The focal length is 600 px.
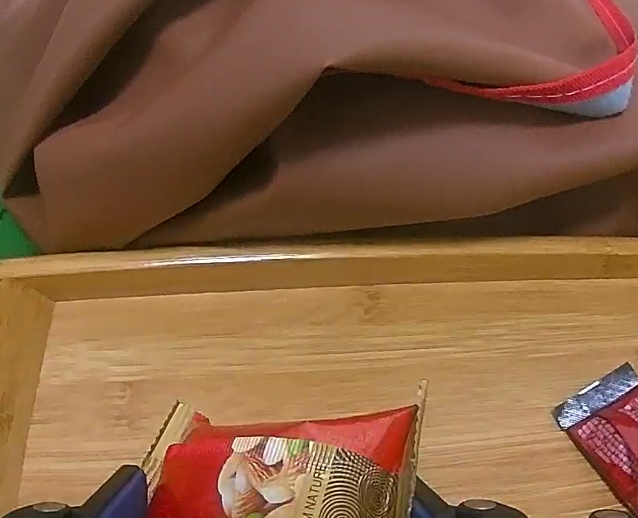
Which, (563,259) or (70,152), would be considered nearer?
(70,152)

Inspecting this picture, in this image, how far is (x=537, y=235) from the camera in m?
0.249

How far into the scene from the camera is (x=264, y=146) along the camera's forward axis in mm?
204

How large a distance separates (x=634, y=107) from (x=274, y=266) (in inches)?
6.53

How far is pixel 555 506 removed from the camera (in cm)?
17.4

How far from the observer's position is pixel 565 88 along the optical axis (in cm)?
20.2

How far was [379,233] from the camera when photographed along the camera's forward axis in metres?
0.239

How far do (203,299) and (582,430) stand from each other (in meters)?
0.149

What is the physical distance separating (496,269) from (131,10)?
0.176 meters

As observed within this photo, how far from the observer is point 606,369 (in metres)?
0.218

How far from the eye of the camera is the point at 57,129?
216 mm

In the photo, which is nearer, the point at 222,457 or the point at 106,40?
the point at 222,457

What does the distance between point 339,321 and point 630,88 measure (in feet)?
0.513

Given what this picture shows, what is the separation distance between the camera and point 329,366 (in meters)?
0.211

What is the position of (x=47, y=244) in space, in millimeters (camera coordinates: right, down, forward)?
(-107, -8, 223)

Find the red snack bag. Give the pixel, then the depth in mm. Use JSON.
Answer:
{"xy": [278, 511], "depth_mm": 123}

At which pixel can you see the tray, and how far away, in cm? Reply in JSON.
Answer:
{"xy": [189, 341], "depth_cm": 21.6}

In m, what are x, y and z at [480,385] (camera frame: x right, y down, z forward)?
(0.059, 0.044, 0.209)

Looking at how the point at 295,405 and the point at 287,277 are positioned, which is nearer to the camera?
the point at 295,405
